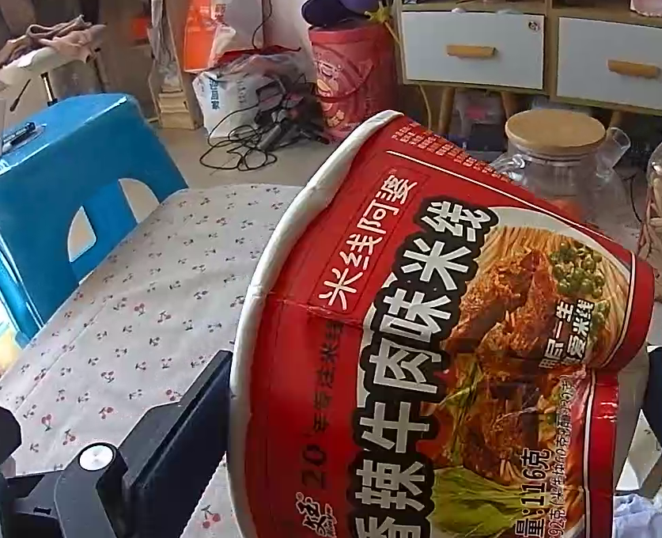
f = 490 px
is the table at (129, 304) further away than 110 centimetres from cam
no
Give me the depth of the spot at (600, 316).
About 9.2 centimetres.
Does the spot at (494, 429) sit beyond the 20 centimetres mark from the camera?
no
Does the noodle bowl at (437, 377) appear closer to the camera than the spot at (392, 64) in this picture?
yes
In this picture, how far from the camera is the spot at (316, 406)?
About 9.6 centimetres from the camera.
